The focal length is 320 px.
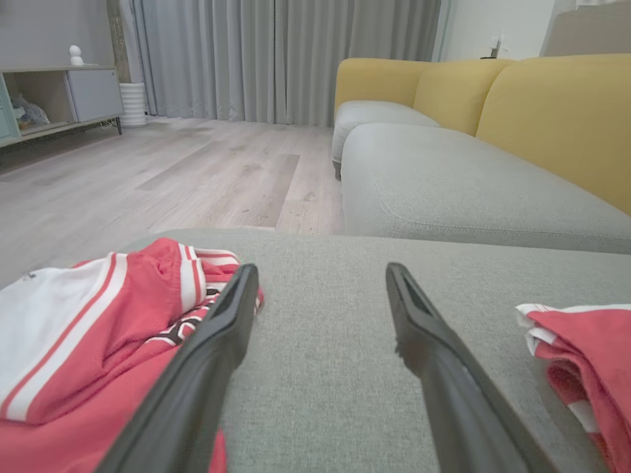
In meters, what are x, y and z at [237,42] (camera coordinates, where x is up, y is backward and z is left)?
(1.963, -3.297, 0.784)

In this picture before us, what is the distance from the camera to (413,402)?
0.641ft

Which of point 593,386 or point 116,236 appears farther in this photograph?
point 116,236

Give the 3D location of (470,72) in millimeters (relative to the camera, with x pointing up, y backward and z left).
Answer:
(841, -1640, -793)

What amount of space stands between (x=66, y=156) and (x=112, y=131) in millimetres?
835

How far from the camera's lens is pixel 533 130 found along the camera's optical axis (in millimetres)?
1089

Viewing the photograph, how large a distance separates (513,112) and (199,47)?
126.08 inches

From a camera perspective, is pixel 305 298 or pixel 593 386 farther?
pixel 305 298

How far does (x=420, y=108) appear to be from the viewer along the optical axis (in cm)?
239.2

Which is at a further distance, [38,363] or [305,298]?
[305,298]

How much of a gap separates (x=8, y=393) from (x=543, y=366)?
330 millimetres

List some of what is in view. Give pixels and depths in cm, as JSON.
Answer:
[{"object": "yellow-backed sofa", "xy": [591, 132], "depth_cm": 83.4}]

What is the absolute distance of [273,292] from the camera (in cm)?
29.5

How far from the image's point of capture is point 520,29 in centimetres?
174.4

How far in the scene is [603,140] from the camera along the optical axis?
0.789 meters

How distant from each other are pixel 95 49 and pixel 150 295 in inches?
133.73

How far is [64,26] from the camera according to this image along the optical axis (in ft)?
7.685

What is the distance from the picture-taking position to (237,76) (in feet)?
11.271
